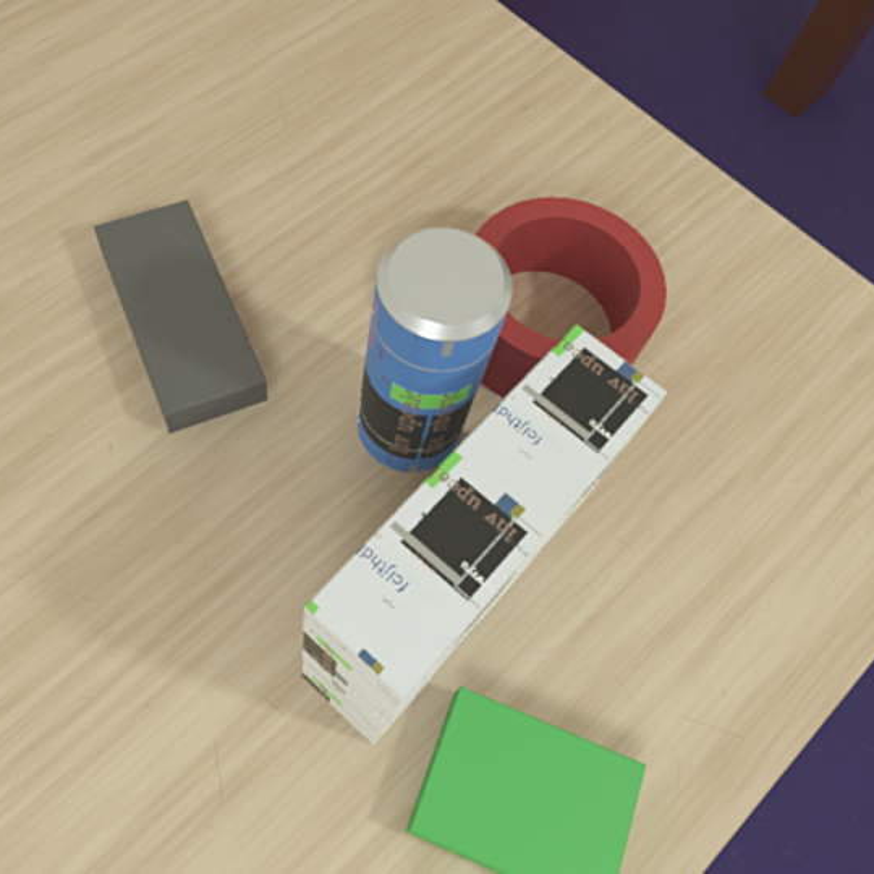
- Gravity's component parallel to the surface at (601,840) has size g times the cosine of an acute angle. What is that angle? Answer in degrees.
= 90
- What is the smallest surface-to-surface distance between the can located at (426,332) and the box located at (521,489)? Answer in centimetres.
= 2.1
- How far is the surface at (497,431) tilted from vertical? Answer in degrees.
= 90
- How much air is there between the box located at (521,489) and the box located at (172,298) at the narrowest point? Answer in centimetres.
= 11.0
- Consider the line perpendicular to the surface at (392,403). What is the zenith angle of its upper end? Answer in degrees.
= 90
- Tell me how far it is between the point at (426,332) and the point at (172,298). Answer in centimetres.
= 18.0
